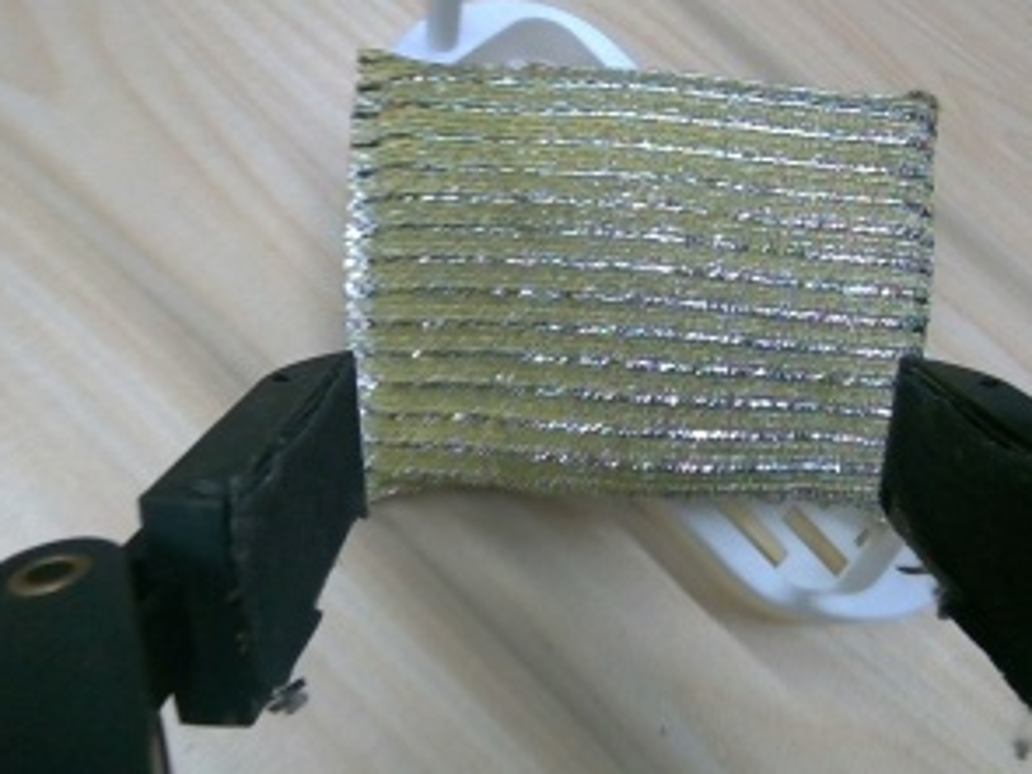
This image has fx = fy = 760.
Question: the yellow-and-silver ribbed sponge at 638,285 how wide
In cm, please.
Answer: 11.7 cm

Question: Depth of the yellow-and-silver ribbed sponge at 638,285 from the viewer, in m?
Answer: 0.149 m

